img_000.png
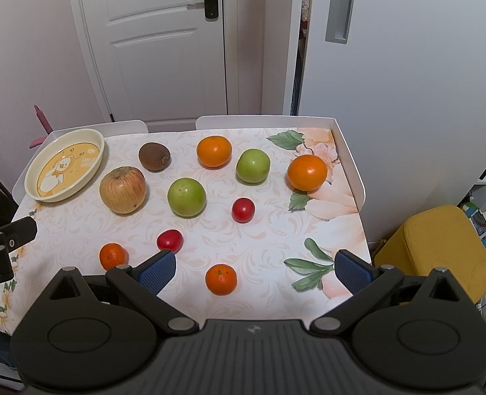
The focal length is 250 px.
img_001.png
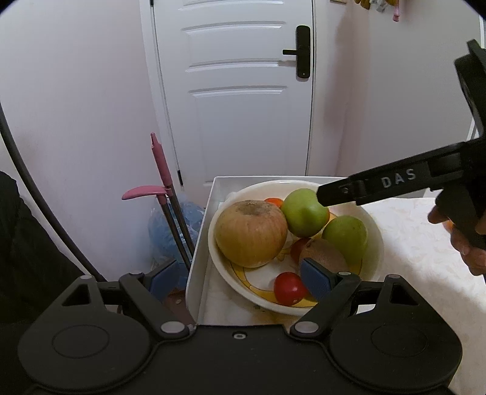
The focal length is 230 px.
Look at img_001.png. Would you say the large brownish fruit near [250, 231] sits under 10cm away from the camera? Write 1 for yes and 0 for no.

0

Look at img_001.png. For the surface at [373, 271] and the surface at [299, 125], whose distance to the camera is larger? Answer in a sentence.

The surface at [299, 125] is the farther one.

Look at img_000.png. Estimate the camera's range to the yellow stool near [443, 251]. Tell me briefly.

Around 62.8cm.

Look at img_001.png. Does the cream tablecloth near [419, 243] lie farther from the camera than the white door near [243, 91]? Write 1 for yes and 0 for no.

0

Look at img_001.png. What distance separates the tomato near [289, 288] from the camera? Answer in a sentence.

The depth is 19.3cm.

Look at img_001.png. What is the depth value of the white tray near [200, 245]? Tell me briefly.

23.2cm, roughly.

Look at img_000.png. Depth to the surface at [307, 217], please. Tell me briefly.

Roughly 35.3cm.

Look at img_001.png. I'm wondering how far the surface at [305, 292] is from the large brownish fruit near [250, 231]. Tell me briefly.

About 7.7cm.

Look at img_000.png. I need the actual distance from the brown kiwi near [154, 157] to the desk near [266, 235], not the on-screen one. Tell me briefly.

approx 22.6cm

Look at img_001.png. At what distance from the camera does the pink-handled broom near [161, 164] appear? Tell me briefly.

About 42.0cm from the camera.

